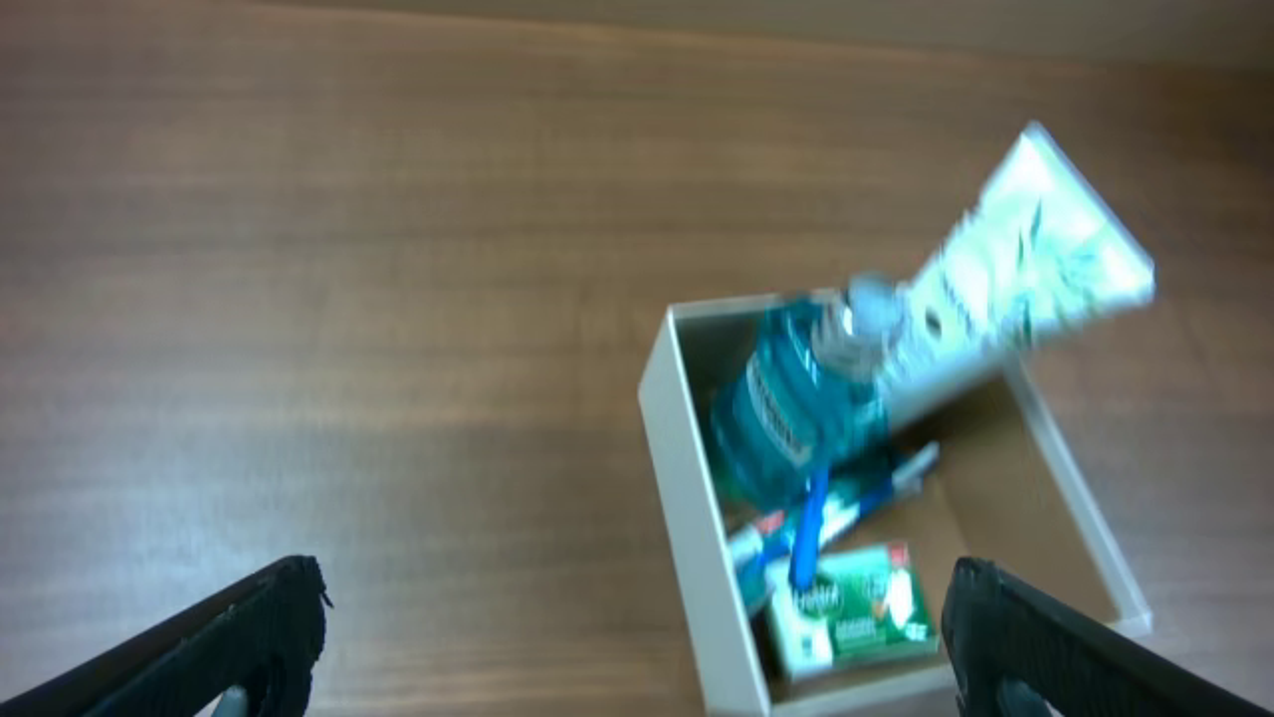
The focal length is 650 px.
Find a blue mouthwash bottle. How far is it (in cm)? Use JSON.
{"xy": [799, 415], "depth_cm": 29.2}
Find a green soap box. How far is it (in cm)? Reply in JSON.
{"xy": [847, 624], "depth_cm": 33.4}
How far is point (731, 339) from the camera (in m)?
0.357
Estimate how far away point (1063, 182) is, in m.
0.248
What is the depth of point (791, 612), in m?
0.334
